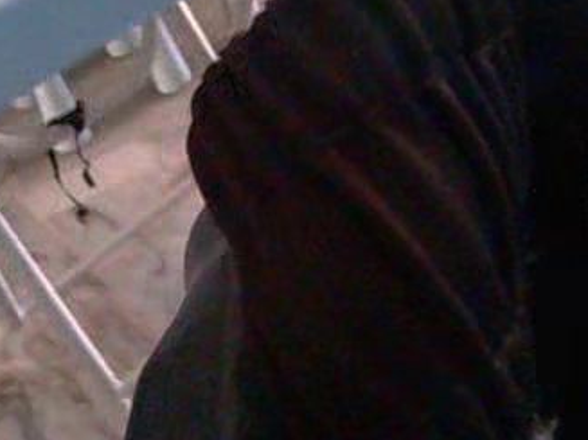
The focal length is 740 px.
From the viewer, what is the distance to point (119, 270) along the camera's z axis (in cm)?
118.9

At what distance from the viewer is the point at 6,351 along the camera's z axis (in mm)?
1132

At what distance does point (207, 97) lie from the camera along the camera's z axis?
0.07m

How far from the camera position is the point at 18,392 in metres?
1.08

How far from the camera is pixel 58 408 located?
104.6cm

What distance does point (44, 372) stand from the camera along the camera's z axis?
1094mm

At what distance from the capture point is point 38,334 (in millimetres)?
1144
